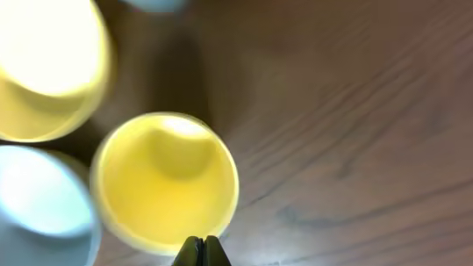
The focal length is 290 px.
Question: Tell me, which is closer to the gripper's fingertips: the blue-grey bowl near <13, 219> or the yellow cup?
Answer: yellow cup

Question: in the frame, does the yellow cup sit left or right of the yellow bowl near <18, 68>?
Answer: right

Question: In image coordinates, must the yellow cup move up or down to reach the yellow bowl near <18, 68>?
Answer: up

